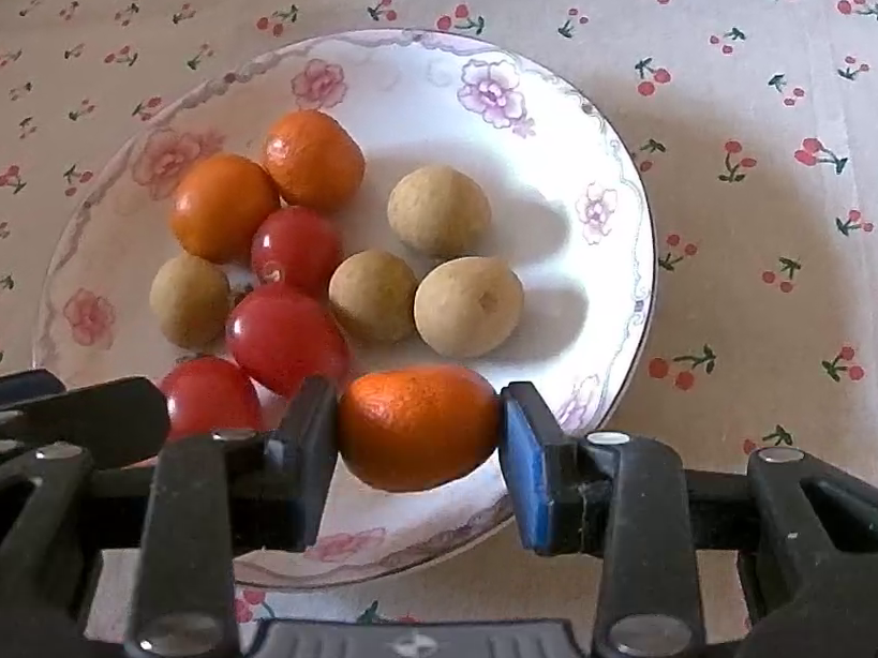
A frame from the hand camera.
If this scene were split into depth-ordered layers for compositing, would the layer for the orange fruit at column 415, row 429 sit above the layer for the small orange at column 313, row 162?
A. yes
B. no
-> A.
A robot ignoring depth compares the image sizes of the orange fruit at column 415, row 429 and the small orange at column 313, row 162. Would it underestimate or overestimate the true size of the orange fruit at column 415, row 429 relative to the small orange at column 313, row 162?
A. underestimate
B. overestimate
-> B.
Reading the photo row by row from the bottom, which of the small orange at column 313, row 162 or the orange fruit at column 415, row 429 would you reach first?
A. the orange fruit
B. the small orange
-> A.
